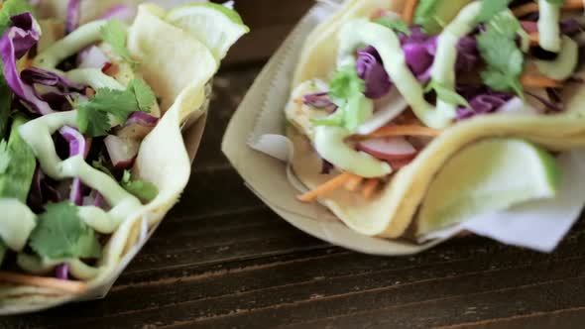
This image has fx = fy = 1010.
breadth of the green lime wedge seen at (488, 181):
1.0in
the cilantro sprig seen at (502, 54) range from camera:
14.1in
